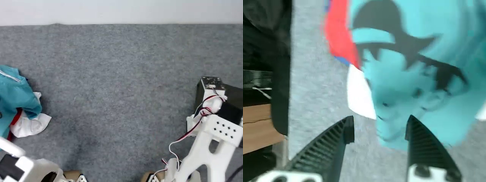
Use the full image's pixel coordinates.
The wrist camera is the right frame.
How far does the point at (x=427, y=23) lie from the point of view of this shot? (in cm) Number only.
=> 10.9
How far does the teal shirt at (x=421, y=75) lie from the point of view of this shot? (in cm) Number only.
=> 12.7
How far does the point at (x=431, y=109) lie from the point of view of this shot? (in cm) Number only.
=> 16.2
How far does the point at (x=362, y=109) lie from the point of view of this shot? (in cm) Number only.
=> 24.2
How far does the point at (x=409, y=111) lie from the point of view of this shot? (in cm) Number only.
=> 15.1
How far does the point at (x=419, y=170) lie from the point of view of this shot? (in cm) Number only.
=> 7.6
